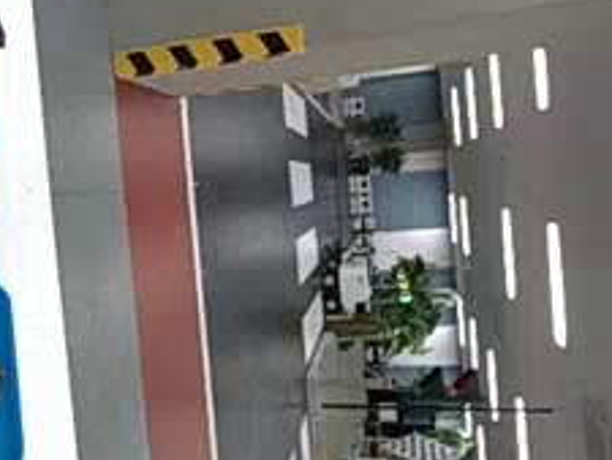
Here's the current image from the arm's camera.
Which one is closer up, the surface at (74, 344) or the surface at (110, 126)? surface at (74, 344)
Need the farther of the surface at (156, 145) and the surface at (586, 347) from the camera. surface at (586, 347)
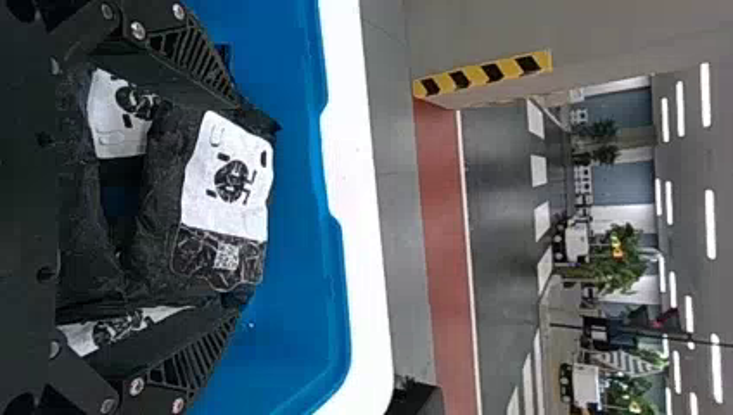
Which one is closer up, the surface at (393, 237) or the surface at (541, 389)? surface at (393, 237)
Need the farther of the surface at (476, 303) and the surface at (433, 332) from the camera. surface at (476, 303)
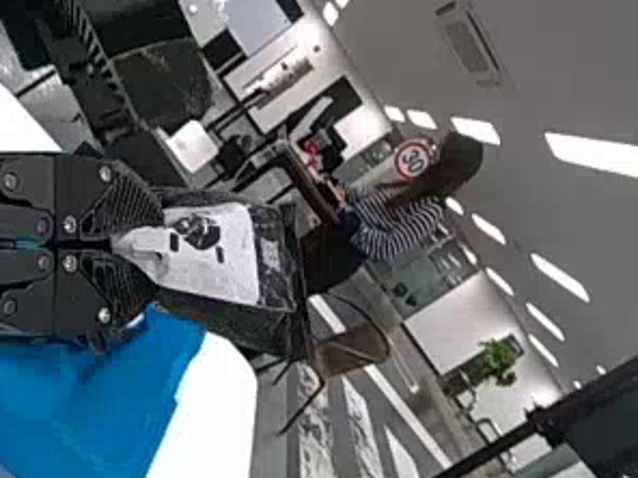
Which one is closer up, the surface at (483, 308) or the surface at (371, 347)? surface at (371, 347)
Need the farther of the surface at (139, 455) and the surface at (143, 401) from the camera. surface at (143, 401)
